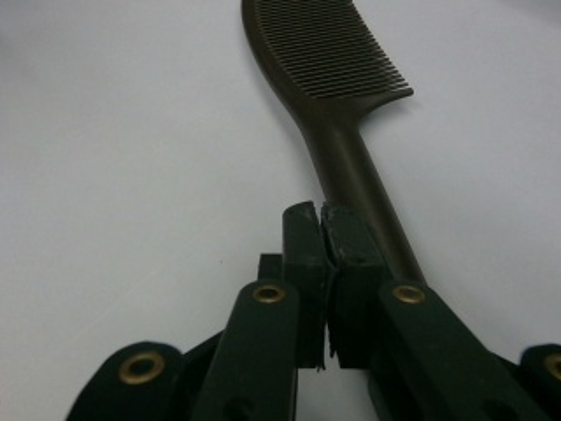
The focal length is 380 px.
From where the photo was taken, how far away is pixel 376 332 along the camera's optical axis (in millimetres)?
71

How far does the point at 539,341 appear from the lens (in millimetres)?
106

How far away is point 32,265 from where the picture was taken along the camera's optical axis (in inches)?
5.41

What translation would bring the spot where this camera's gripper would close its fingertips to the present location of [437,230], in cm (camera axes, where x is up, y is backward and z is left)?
(0.2, -1.2, -4.2)

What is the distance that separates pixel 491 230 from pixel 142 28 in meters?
0.181

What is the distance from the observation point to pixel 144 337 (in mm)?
121

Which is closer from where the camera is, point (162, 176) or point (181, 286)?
point (181, 286)

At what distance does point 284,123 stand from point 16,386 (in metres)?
0.128

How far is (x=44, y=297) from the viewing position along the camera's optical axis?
131 millimetres

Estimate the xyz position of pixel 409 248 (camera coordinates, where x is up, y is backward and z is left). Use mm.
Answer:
(-9, -95, -32)

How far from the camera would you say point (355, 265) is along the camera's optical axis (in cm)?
7.4

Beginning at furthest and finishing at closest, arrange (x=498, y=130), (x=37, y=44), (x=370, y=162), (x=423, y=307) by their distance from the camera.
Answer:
1. (x=37, y=44)
2. (x=498, y=130)
3. (x=370, y=162)
4. (x=423, y=307)

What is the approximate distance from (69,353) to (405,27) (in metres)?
0.183

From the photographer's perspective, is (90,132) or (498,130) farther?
(90,132)

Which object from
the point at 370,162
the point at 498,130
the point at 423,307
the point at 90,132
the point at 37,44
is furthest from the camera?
the point at 37,44

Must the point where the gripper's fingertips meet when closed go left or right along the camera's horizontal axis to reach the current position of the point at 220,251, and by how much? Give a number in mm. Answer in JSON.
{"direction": "left", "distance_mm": 31}

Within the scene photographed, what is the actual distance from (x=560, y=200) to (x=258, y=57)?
0.414 ft

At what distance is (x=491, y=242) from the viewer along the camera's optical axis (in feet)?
0.395

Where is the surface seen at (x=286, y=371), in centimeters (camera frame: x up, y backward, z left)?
(-2.1, -5.1, -0.1)

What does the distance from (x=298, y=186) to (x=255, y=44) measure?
0.073 m

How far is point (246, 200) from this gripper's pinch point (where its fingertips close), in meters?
0.036

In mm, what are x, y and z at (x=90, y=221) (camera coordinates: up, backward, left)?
(-4, -143, 71)

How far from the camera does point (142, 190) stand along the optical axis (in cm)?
14.6

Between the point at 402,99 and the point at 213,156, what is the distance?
3.07 inches

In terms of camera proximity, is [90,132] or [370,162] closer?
[370,162]

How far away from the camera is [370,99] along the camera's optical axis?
5.45 inches

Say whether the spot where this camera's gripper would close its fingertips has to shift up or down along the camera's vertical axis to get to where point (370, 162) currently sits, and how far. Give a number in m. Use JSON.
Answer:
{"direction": "up", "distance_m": 0.023}
